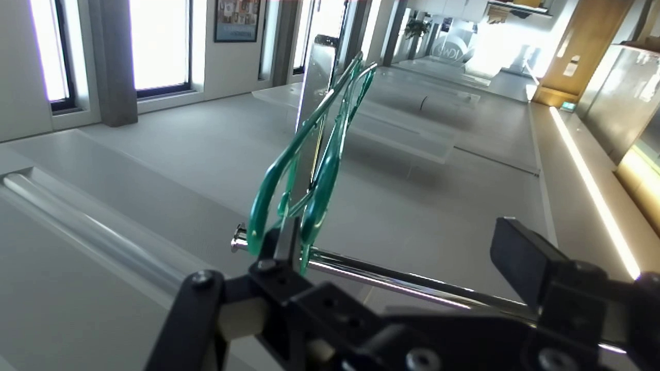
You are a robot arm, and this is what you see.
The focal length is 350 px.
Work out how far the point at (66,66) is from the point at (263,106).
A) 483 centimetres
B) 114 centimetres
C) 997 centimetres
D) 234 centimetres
D
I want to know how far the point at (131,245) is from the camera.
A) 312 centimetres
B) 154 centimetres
B
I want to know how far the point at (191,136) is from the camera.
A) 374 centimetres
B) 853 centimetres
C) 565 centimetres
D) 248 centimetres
A
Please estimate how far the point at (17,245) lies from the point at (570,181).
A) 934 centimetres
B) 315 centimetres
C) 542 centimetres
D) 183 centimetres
C
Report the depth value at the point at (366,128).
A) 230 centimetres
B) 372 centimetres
B
